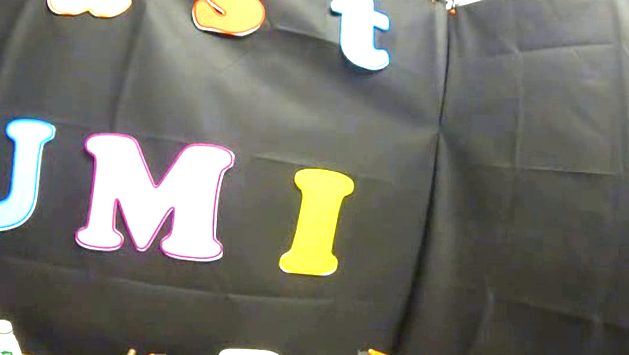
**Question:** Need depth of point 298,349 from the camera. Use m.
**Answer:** About 0.965 m.

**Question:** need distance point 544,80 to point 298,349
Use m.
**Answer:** About 1.116 m.

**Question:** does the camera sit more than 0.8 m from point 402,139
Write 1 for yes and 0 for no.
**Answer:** 1

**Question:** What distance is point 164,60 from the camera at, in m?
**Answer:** About 0.896 m.

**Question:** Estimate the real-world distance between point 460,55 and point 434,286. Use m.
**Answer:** About 0.868 m.

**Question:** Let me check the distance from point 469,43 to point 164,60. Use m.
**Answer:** About 1.000 m.

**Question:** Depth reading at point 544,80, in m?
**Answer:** About 0.921 m.

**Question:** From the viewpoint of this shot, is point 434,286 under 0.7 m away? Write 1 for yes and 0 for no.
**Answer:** 0

